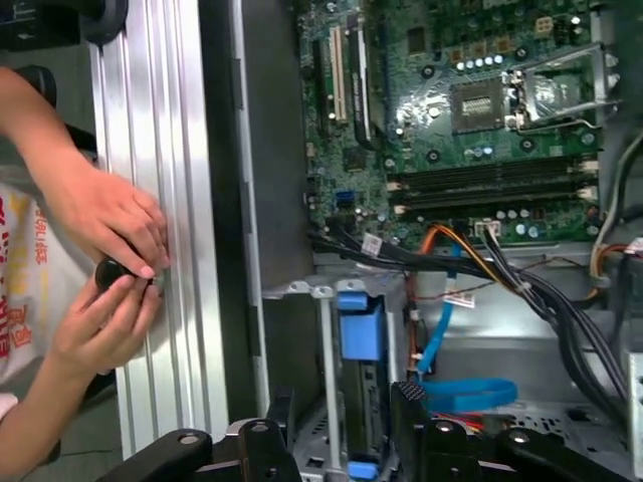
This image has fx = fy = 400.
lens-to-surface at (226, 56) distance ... 24.0 cm
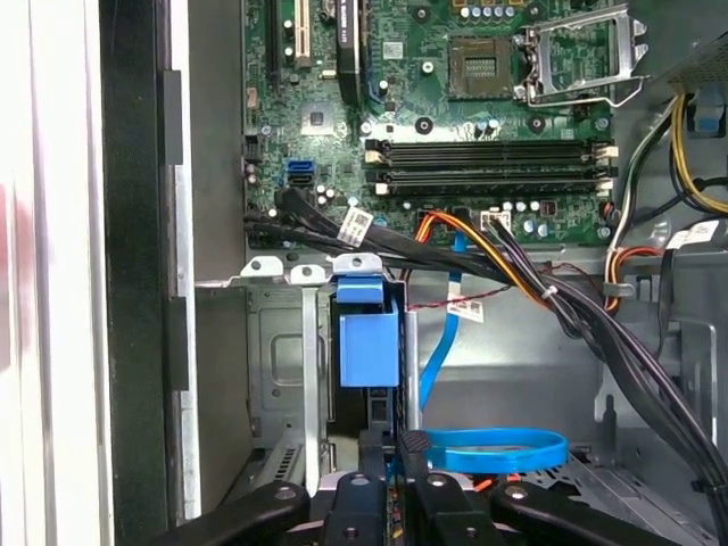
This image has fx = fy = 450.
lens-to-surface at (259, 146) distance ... 29.2 cm
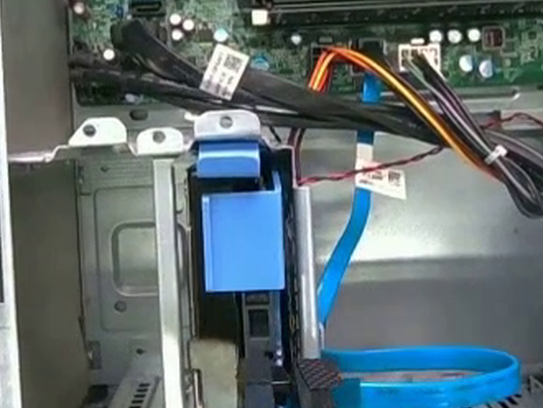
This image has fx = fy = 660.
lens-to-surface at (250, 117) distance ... 16.9 cm
